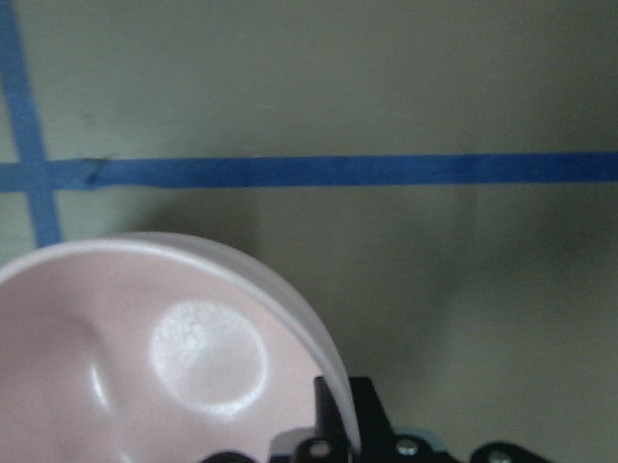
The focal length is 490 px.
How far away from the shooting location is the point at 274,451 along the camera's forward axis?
129mm

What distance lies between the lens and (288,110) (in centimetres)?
16.0

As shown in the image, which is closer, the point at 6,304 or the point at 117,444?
the point at 6,304

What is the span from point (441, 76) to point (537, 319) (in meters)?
0.093

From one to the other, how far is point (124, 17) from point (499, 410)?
18.9 centimetres

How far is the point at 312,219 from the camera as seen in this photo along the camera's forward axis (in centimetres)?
17.0

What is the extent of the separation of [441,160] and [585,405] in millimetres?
111

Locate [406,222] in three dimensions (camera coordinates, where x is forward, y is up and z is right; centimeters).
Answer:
(17.0, 0.3, 3.3)

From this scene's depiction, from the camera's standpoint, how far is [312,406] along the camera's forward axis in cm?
15.8

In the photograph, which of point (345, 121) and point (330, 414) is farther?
point (345, 121)

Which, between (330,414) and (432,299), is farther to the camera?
(432,299)

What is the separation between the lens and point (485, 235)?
17.1 cm

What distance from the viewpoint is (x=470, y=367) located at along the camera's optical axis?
0.182 metres

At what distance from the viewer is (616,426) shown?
0.189 m

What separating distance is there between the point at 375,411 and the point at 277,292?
43 millimetres

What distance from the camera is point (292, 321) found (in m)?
0.115

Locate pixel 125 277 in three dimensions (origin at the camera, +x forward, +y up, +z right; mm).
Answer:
(154, -14, -57)

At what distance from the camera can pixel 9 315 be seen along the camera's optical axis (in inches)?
5.33

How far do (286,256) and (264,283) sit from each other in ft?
0.148

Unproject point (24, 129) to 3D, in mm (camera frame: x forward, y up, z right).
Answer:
(162, 34, -94)

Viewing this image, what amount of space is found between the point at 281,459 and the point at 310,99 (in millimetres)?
106
